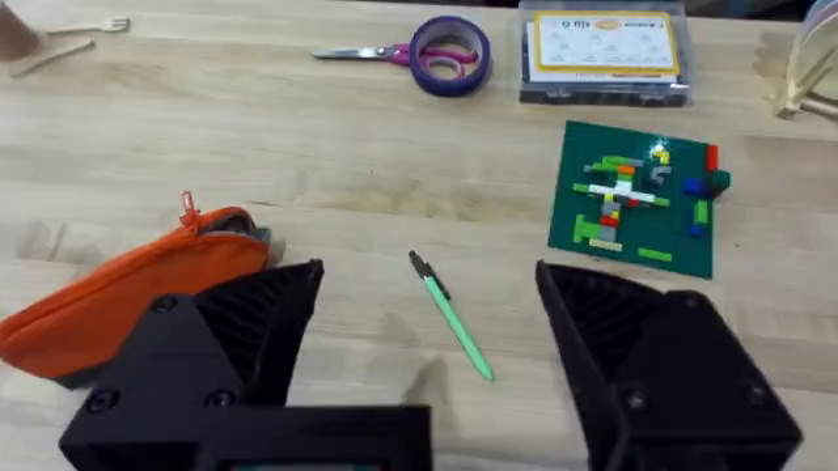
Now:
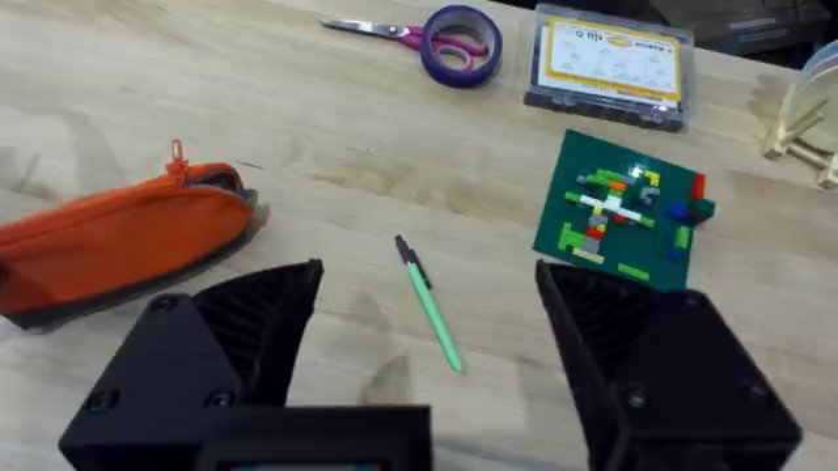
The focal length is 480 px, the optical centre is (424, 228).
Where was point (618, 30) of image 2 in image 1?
[605, 14]
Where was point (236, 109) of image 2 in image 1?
[241, 151]
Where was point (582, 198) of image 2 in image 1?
[590, 187]
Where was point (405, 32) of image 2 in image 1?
[393, 51]
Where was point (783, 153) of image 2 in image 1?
[797, 110]
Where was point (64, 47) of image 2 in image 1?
[78, 119]
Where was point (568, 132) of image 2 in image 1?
[569, 124]
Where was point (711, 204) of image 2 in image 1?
[726, 174]
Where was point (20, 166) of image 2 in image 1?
[50, 236]
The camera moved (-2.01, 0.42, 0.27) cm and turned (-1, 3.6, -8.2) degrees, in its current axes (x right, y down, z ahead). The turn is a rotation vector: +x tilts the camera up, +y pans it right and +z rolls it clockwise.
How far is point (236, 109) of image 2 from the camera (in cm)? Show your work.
Same point in image 1: (241, 151)
Lens distortion: small
Without the rotation = (241, 151) rotated by (1, -3.6, 8.2) degrees = (219, 112)
Parallax in x = 219 - 236 = -17 px
Pixels from centre = 219 - 424 = -205 px
Depth = (focal length * move right - pixels from centre * move ahead) / parallax = (480 * (-2.01) - (-205) * 0.27) / (-17) = (-964.8 - (-55.35)) / (-17) = -909.45 / (-17) = 53.5 cm
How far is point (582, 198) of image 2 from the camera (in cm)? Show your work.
Same point in image 1: (590, 187)
Lens distortion: small
Without the rotation = (590, 187) rotated by (1, -3.6, 8.2) degrees = (562, 201)
Parallax in x = 562 - 582 = -20 px
Pixels from centre = 562 - 424 = 138 px
Depth = (focal length * move right - pixels from centre * move ahead) / parallax = (480 * (-2.01) - 138 * 0.27) / (-20) = (-964.8 - 37.26) / (-20) = -1002.06 / (-20) = 50.1 cm
